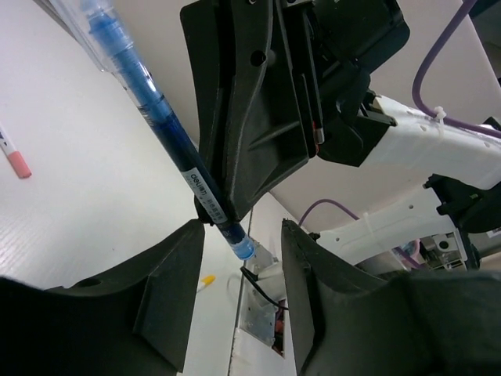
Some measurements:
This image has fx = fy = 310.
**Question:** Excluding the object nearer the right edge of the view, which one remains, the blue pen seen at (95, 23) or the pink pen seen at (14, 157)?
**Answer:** The pink pen

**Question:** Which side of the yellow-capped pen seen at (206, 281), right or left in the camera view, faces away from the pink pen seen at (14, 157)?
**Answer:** Right

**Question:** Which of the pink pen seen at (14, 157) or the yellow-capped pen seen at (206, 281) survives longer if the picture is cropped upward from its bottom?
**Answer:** The pink pen

